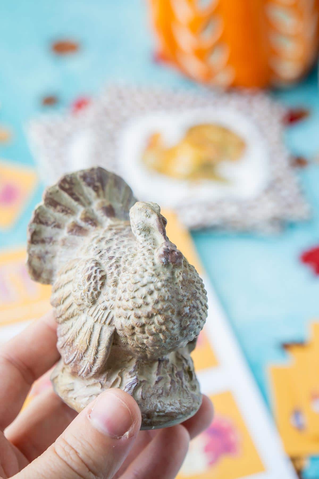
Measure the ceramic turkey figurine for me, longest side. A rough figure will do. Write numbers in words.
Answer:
nine centimetres
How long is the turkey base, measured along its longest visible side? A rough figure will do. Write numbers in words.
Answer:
five centimetres
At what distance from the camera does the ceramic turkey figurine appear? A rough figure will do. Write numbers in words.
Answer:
twenty-five centimetres
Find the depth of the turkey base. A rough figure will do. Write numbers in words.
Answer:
twenty-six centimetres
